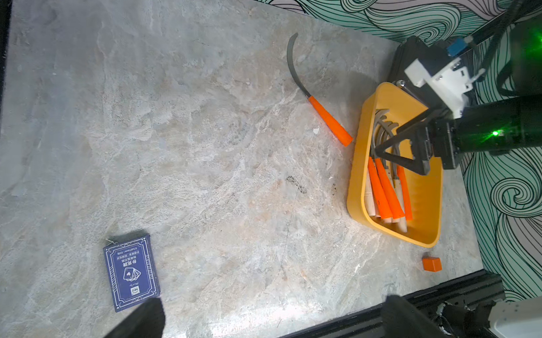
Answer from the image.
what's the real distance the point at (98, 79) to the point at (306, 319)
=> 572mm
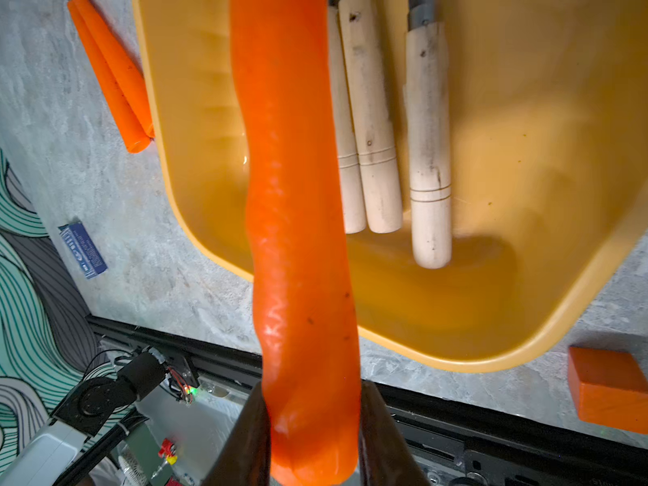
what's the real distance the point at (495, 388) to the point at (518, 227)
=> 135mm
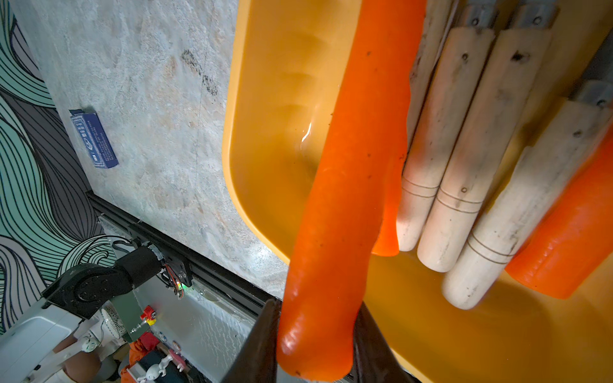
what's the real distance the point at (523, 210) to the point at (379, 344)
=> 113mm
